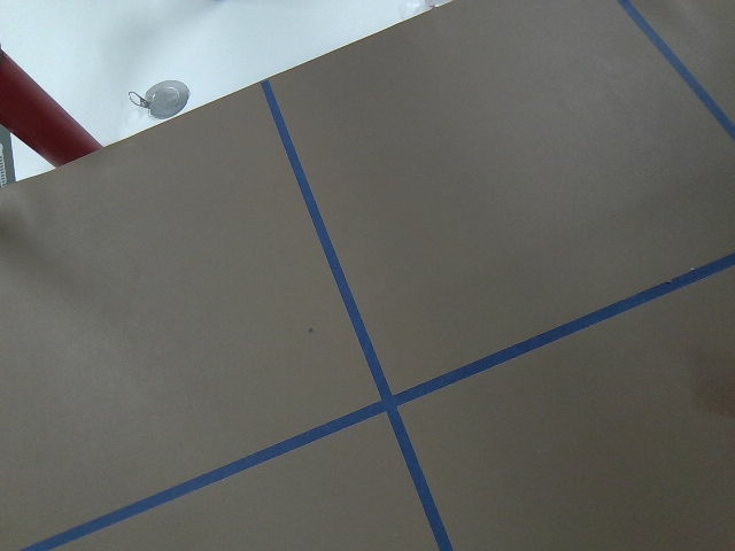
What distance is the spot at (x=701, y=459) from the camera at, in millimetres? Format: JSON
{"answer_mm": 412}
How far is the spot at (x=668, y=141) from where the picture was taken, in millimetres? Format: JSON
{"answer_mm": 507}
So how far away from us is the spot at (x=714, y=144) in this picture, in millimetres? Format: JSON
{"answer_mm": 499}
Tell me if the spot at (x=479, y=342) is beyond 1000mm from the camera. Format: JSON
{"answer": false}
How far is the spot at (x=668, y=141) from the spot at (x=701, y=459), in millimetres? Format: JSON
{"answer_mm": 289}
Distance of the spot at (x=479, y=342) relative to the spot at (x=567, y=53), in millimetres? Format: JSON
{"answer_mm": 324}
